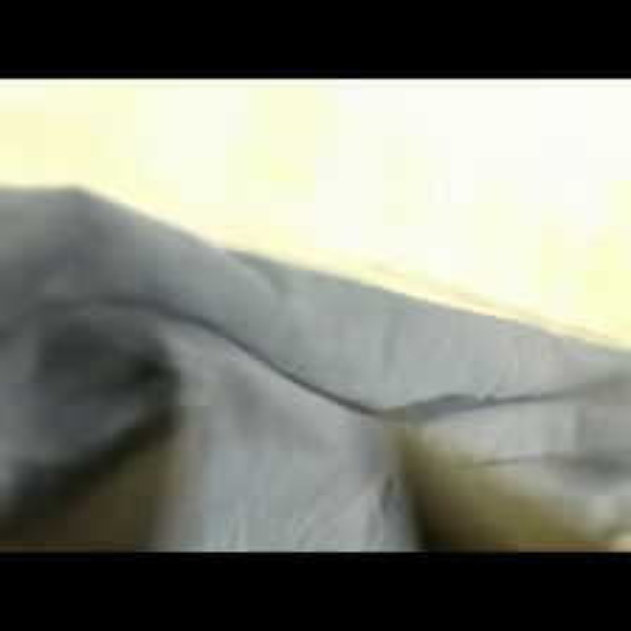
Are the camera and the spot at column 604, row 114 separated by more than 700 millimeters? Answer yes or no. No
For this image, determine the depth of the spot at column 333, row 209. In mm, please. 285 millimeters
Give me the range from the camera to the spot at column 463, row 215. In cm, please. 34.9 centimeters
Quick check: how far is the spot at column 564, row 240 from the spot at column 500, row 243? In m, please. 0.078 meters
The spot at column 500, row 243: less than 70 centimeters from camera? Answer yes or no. Yes
